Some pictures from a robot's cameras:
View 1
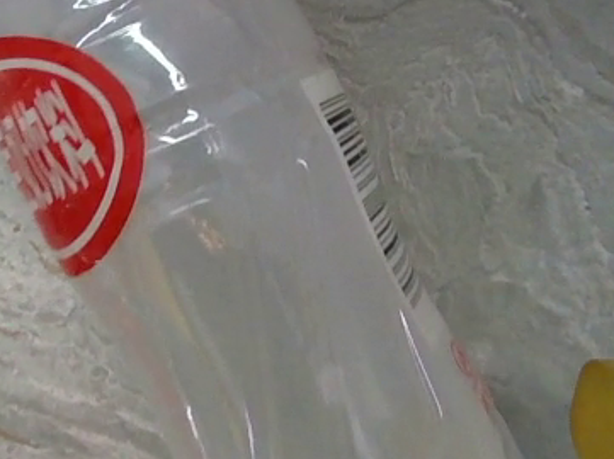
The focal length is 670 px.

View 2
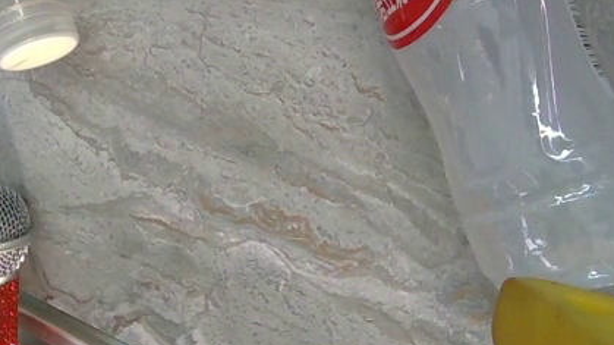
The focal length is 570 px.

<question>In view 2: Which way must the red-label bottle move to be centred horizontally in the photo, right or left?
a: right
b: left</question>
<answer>b</answer>
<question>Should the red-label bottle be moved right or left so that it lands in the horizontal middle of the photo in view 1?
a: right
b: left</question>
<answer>a</answer>
